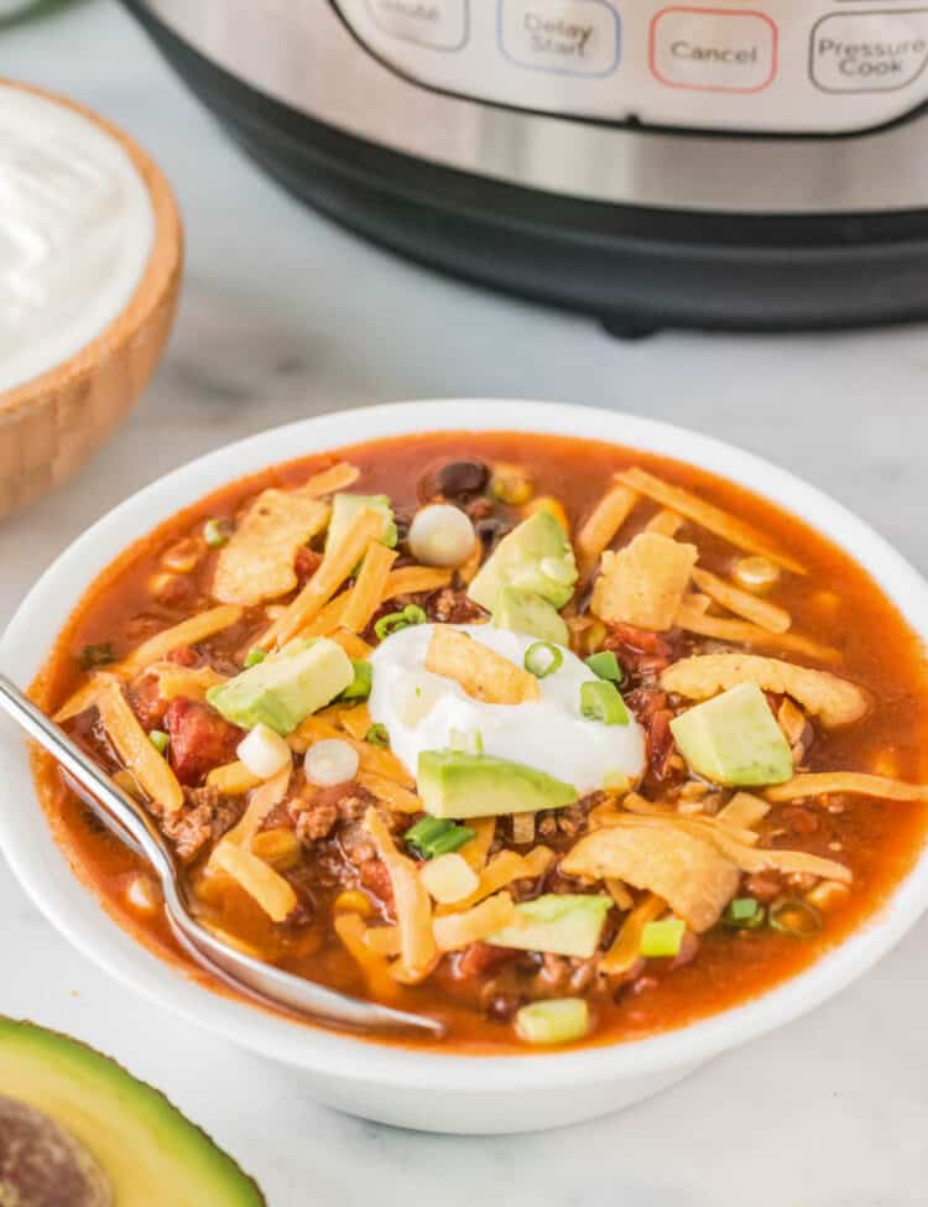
<question>Tell me how far into the scene the tortilla strip at pixel [770, 679] sits, measured from the camera. Measure in centimetres. Roughly is fine. Spell it out.</question>
<answer>forty-six centimetres</answer>
<question>Tell me the distance from the viewpoint to the diced avocado chunk at pixel [485, 786]. Measure in centimetres. Roughly is fine. Spell it out.</question>
<answer>forty-four centimetres</answer>
<question>Quick one: depth of pixel [403, 700], in centimetres? Roughly is fine. Spell it out.</question>
<answer>forty-six centimetres</answer>
